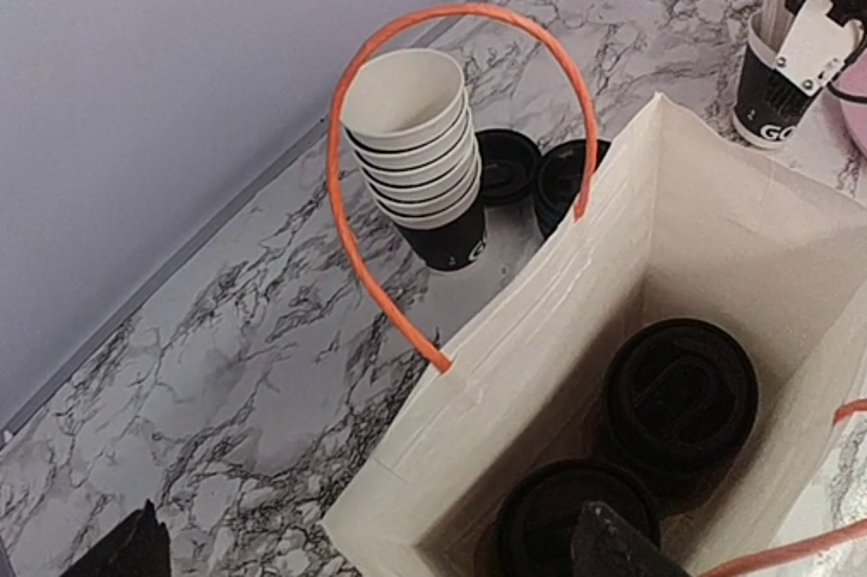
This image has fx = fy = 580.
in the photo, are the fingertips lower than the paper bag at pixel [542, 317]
Yes.
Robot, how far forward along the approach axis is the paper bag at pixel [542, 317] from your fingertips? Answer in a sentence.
For the fingertips to be even with the paper bag at pixel [542, 317], the arm must advance 0.127 meters.
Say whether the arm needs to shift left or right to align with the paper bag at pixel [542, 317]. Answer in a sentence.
Relative to the gripper, the paper bag at pixel [542, 317] is on the right.
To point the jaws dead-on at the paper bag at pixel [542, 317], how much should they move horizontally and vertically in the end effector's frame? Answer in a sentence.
To line the gripper up with the paper bag at pixel [542, 317] in its own frame, it should move 0.070 meters right and 0.033 meters down.
